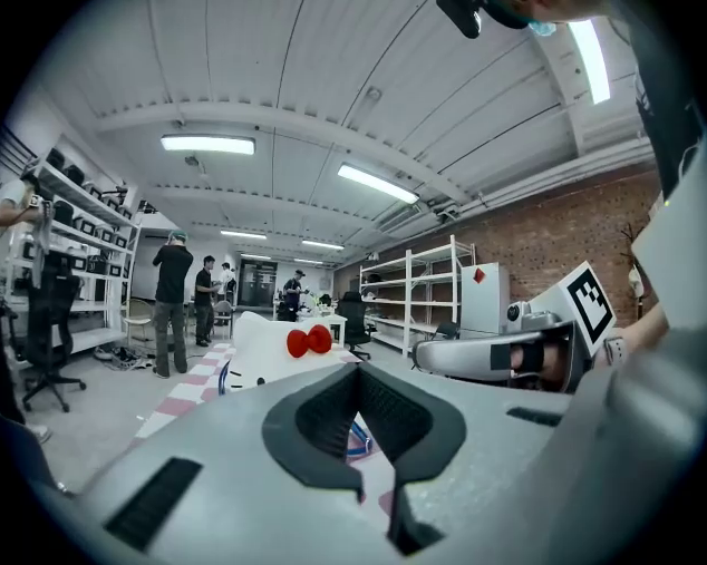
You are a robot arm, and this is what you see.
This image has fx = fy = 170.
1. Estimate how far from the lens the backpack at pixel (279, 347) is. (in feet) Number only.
1.0
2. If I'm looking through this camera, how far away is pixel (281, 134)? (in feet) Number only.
5.3
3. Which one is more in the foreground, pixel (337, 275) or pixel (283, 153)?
pixel (283, 153)
